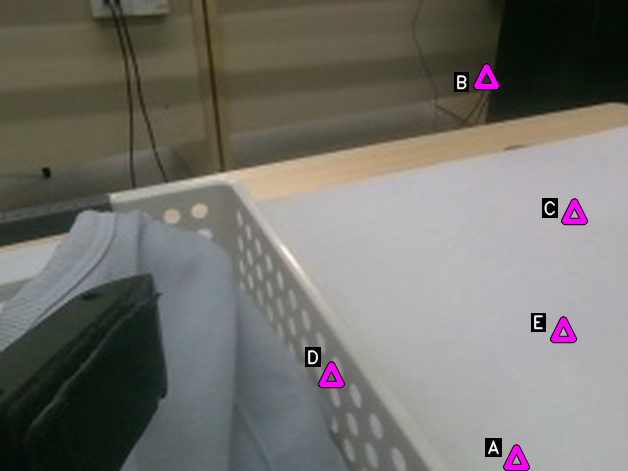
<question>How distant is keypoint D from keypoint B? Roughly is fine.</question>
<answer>188 centimetres</answer>
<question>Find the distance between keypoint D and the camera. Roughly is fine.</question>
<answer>21 centimetres</answer>
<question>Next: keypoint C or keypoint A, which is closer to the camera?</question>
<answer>keypoint A</answer>
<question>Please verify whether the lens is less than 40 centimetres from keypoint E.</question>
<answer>yes</answer>
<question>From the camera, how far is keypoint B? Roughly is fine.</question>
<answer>189 centimetres</answer>
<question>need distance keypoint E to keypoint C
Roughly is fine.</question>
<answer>15 centimetres</answer>
